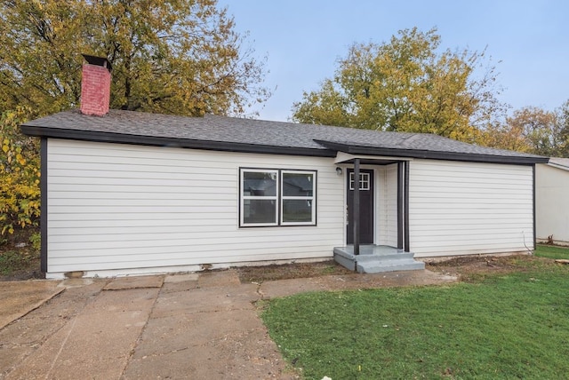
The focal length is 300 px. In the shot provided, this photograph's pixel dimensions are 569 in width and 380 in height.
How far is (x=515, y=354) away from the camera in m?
2.93

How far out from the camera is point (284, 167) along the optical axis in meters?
6.95

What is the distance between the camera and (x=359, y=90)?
2416 centimetres

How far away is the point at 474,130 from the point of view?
17.2 metres

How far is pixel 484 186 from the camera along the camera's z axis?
26.7 feet

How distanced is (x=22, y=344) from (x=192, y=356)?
1.88 m

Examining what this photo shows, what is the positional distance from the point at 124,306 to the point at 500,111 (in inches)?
888

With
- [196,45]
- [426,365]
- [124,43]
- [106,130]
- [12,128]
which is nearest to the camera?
[426,365]

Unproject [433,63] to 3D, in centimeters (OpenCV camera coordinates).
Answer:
(1015, -863, 2048)

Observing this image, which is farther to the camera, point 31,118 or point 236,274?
point 31,118

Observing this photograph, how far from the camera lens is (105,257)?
5828 mm

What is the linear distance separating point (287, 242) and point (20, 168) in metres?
6.92

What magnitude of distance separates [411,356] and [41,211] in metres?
6.27

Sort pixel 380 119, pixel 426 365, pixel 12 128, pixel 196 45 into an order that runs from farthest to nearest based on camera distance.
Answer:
1. pixel 380 119
2. pixel 196 45
3. pixel 12 128
4. pixel 426 365

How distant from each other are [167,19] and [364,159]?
396 inches

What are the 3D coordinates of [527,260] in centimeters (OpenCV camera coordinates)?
(624, 181, 771)

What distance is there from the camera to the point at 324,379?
246 cm

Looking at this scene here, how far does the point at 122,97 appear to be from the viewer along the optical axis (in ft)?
38.7

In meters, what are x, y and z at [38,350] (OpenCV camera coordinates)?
(-2.48, 1.62, 3.04)

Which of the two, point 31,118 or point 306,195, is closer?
point 306,195

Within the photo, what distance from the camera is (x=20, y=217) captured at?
7.02m

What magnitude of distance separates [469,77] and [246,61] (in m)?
13.8

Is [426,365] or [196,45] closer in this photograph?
[426,365]
